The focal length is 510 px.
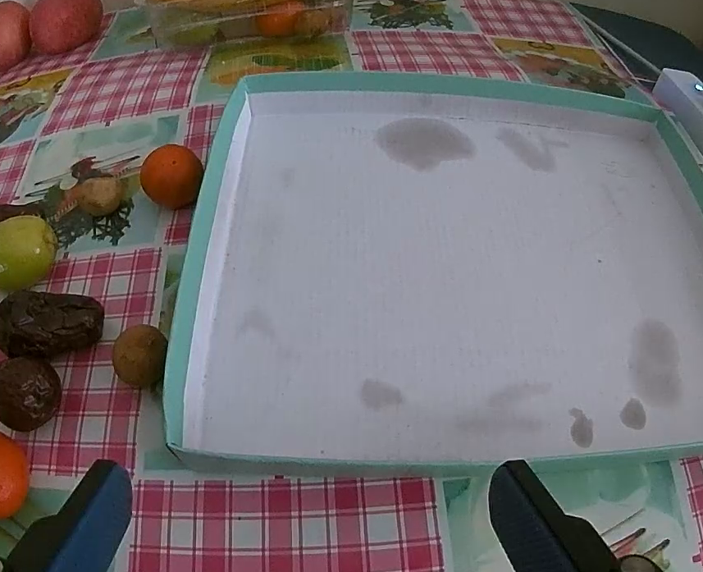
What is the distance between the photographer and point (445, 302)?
9.16 inches

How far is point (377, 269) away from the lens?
242 mm

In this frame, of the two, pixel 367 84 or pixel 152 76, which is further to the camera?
pixel 152 76

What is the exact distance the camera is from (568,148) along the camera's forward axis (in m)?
0.303

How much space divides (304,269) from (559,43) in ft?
1.201

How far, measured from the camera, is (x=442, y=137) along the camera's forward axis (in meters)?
0.302

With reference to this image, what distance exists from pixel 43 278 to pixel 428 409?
21.4 centimetres

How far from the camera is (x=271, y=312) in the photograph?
8.96 inches

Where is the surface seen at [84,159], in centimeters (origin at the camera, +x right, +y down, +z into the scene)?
(-17.9, -9.0, 30.2)

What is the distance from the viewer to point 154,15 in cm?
34.3

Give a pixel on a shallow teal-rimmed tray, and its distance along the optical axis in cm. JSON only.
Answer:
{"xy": [220, 161], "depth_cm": 25.3}

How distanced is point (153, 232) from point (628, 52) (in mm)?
464

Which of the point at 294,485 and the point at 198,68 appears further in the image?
the point at 198,68

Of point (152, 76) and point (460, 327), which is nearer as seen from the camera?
point (460, 327)

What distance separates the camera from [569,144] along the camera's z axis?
1.002 ft

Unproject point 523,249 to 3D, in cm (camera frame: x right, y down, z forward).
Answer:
(9.0, -2.0, 25.2)

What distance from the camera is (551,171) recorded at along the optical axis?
0.288 m

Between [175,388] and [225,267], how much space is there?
0.261ft
